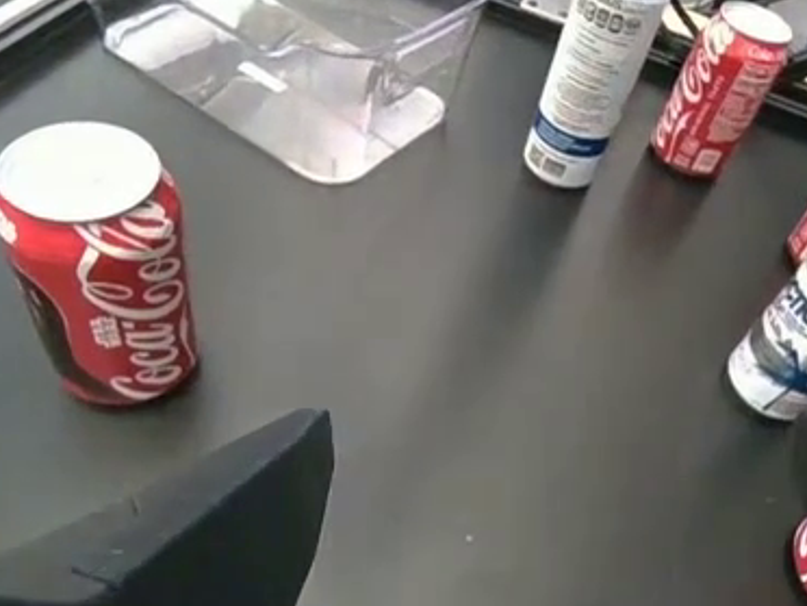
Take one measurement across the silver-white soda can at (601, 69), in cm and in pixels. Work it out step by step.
Actual size ≈ 5.4 cm
Edges: (556, 54), (633, 81)
Size in pixels = √((633 - 556)² + (81 - 54)²) = 82 px
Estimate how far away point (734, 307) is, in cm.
48.9
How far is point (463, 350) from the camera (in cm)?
41.0
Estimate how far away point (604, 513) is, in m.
0.365
